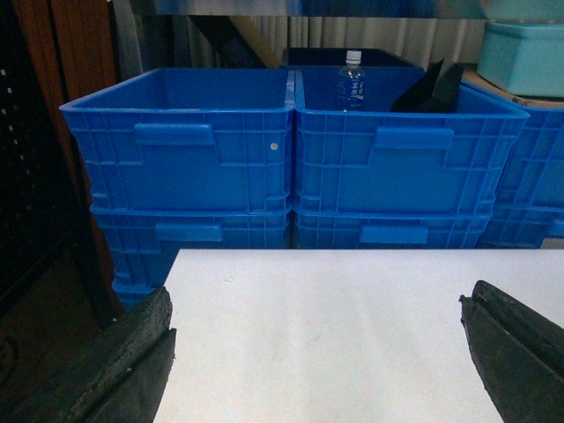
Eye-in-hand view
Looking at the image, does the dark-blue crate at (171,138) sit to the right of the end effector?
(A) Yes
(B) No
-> (B) No
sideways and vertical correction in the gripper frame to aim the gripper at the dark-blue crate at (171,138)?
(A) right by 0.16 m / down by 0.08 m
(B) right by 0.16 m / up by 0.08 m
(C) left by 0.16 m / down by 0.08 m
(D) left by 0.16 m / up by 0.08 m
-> (C) left by 0.16 m / down by 0.08 m
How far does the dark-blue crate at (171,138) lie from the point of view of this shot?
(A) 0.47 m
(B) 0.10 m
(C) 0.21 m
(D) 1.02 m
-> (A) 0.47 m
